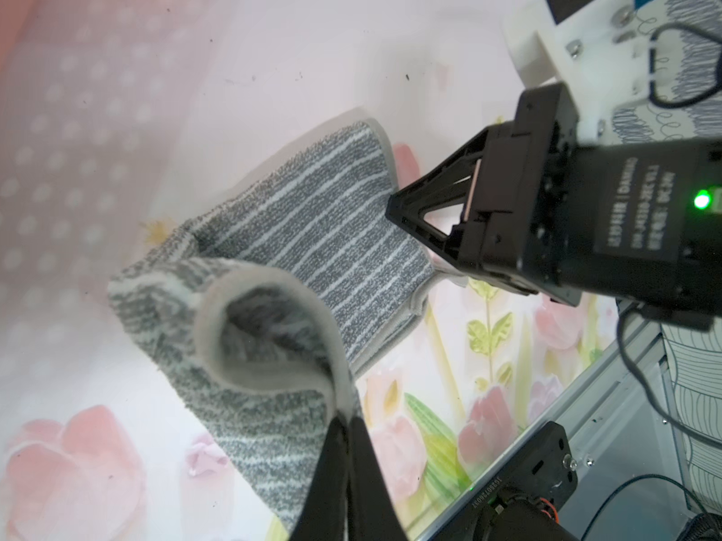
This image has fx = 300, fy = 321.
* **square dishcloth position in the image:** (319, 219)
* **the spot at (430, 405) range from camera:** 23.0 centimetres
